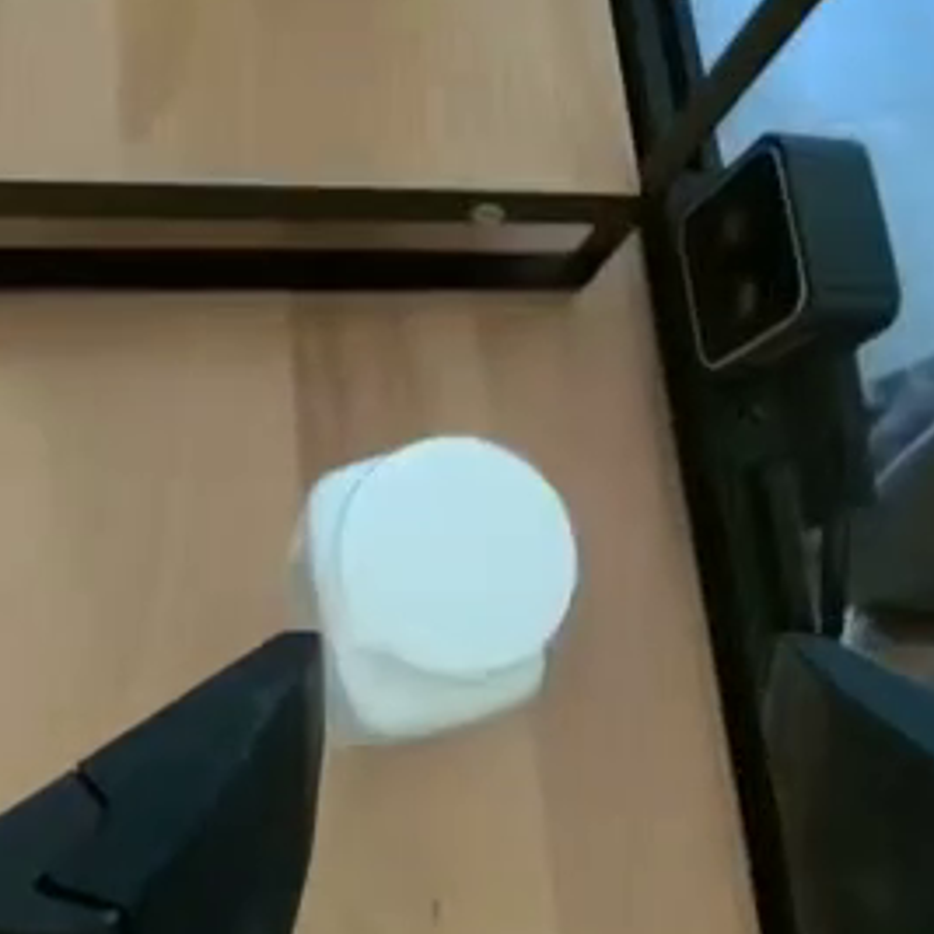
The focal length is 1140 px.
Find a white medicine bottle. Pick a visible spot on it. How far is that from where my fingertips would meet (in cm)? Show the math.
Where the fingertips would meet: at (544, 702), depth ≈ 11.0 cm
White medicine bottle: at (439, 575), depth ≈ 18.1 cm
Ahead = object depth - fingertip depth = 18.1 - 11.0 = 7.1 cm
Right of the fingertips ≈ -1.0 cm
Down from the fingertips ≈ -0.8 cm
Straight-line distance = √(ahead² + right² + down²) = √(7.1² + (-1.0)² + (-0.8)²) = 7.2 cm
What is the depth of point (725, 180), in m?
0.27
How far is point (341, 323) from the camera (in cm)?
28.2
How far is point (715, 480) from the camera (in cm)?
28.7
